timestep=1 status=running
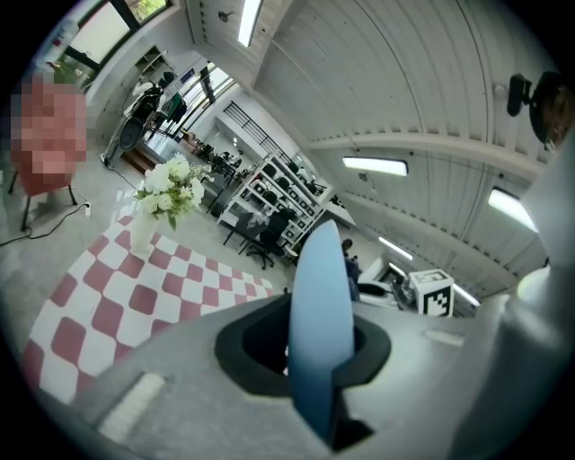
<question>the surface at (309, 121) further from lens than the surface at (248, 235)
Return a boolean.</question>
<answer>True</answer>
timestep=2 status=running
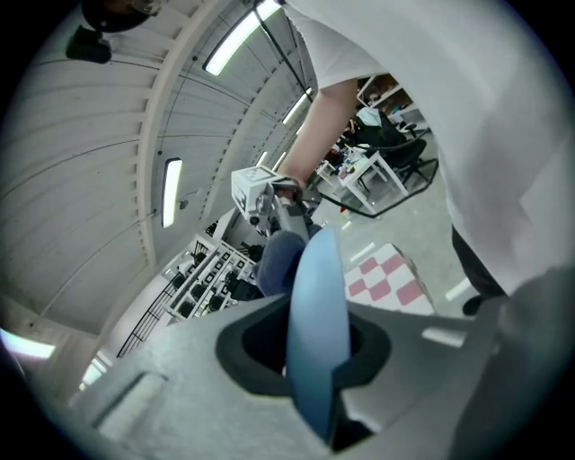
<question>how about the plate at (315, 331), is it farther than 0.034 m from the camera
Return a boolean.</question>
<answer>True</answer>
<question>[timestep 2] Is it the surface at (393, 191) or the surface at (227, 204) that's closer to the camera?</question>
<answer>The surface at (393, 191)</answer>
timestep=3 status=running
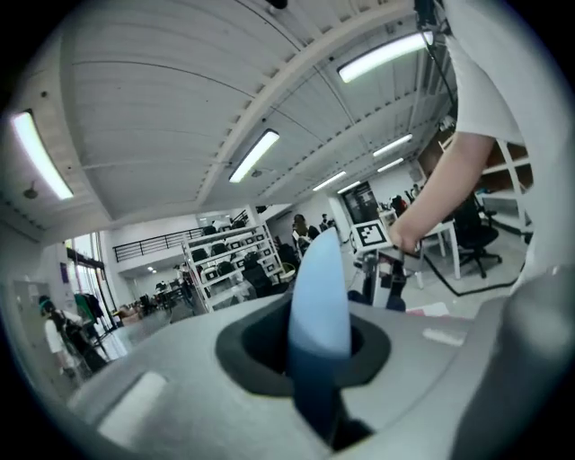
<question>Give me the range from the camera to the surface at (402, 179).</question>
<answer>Approximately 4.4 m</answer>
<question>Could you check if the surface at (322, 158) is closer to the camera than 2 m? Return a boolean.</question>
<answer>False</answer>
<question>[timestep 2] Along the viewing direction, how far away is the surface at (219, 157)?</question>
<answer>Approximately 2.6 m</answer>
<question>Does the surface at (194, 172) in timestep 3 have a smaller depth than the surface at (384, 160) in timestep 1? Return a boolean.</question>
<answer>False</answer>
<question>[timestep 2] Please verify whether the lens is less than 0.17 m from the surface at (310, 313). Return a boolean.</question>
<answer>True</answer>
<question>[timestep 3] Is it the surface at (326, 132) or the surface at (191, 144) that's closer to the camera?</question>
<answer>The surface at (191, 144)</answer>
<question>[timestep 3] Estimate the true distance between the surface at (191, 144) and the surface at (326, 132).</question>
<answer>Approximately 2.5 m</answer>
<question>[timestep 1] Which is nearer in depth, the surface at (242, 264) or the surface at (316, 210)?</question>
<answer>The surface at (242, 264)</answer>
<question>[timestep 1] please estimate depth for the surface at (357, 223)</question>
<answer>Approximately 4.7 m</answer>
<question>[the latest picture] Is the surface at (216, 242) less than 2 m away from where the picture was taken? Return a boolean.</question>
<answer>False</answer>
